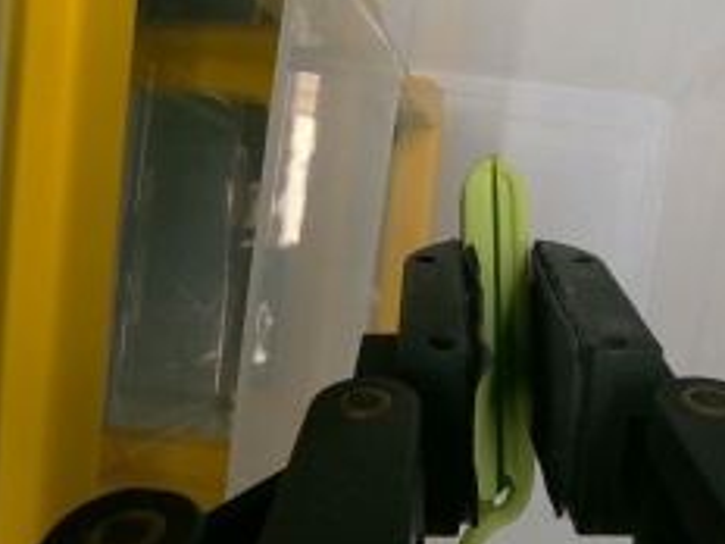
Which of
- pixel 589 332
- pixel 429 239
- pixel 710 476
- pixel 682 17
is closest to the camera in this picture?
pixel 710 476

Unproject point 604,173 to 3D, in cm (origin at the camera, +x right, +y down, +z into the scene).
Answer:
(10.0, -4.1, 27.2)

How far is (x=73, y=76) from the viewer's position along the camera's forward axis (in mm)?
88

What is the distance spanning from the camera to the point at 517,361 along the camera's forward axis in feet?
0.323

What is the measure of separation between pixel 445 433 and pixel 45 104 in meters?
0.062

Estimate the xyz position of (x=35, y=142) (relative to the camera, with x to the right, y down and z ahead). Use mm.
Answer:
(-39, -16, 89)

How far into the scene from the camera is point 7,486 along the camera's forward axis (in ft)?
0.302

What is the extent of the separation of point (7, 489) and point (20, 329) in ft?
0.069

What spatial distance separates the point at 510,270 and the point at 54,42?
2.59 inches

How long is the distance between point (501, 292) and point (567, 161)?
19.4 centimetres

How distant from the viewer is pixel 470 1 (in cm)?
11.6

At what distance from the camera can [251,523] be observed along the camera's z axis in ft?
0.226

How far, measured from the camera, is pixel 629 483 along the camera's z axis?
0.253ft

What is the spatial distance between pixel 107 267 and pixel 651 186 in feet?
0.756

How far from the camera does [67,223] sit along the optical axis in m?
0.090

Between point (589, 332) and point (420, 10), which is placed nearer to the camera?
point (589, 332)

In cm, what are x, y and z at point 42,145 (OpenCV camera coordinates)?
(-3.8, -1.5, 8.9)

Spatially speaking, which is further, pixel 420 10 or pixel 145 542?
pixel 420 10

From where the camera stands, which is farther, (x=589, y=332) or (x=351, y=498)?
(x=589, y=332)

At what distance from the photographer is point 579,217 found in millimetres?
275

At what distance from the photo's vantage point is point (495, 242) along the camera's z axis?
0.324 feet

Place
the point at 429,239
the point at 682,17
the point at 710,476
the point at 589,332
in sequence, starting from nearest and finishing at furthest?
the point at 710,476 → the point at 589,332 → the point at 682,17 → the point at 429,239
